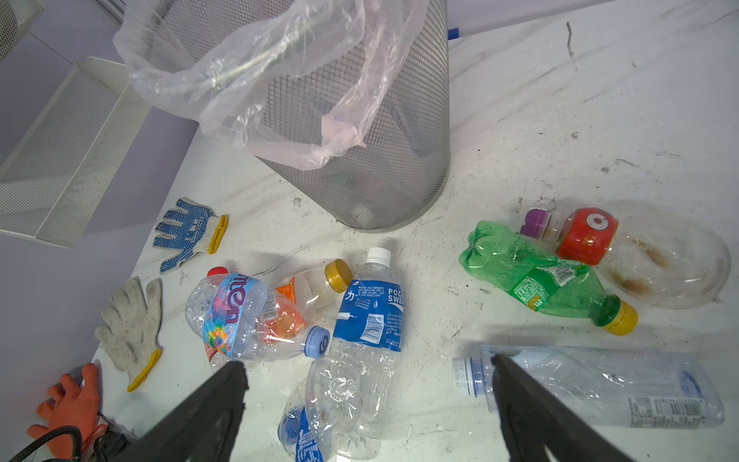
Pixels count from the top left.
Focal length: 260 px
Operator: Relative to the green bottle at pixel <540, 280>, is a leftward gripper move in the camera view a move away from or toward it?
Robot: Away from.
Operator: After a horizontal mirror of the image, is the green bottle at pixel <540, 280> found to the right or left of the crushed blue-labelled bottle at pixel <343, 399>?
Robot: Left.
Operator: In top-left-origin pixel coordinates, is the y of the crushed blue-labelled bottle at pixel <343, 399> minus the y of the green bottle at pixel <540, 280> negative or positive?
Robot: Positive.
